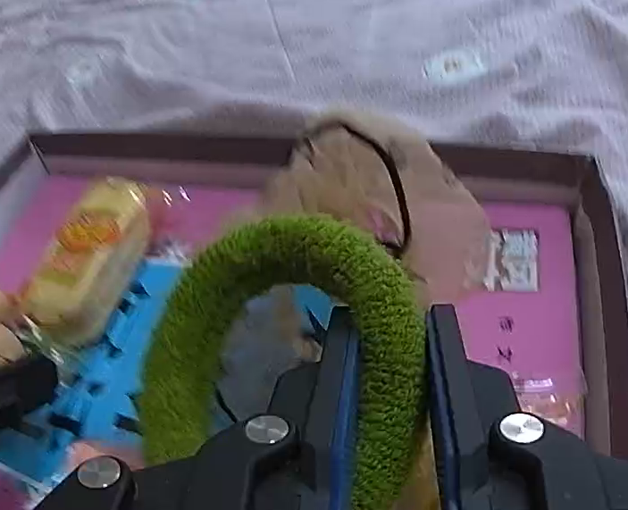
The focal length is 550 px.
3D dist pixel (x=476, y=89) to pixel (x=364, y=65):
0.071 metres.
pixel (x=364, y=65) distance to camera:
0.314 metres.
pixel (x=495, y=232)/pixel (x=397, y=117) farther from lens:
Pixel (x=397, y=117).
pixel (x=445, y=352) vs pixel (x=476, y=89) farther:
Pixel (x=476, y=89).
